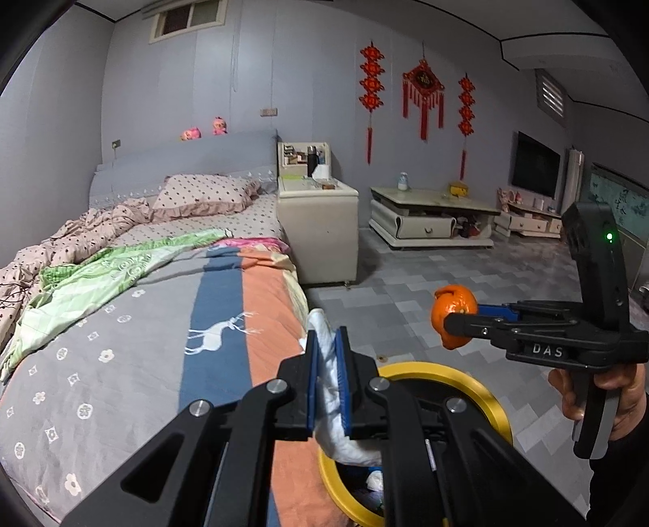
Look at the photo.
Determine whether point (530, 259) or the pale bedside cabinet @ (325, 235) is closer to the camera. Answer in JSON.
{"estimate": "pale bedside cabinet @ (325, 235)"}
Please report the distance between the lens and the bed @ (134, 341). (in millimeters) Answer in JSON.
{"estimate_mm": 434}
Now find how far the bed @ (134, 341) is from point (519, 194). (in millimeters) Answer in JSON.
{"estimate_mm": 4397}
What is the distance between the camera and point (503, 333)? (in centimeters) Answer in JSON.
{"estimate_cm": 13.2}
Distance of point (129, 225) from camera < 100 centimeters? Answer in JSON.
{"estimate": false}
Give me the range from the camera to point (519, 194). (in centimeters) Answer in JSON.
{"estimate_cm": 280.3}
